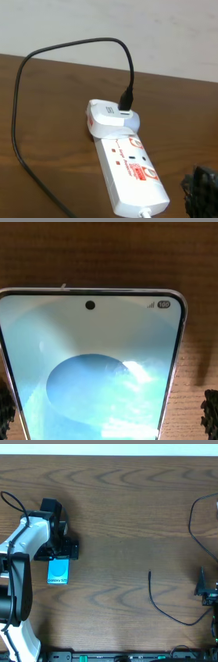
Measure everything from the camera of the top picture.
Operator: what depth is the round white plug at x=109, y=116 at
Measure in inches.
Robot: 13.7
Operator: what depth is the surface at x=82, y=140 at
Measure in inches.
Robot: 14.9
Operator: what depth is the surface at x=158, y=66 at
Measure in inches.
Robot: 26.9
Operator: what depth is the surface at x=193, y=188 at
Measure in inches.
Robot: 3.9
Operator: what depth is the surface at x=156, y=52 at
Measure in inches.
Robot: 26.0
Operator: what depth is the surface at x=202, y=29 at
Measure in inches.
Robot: 25.9
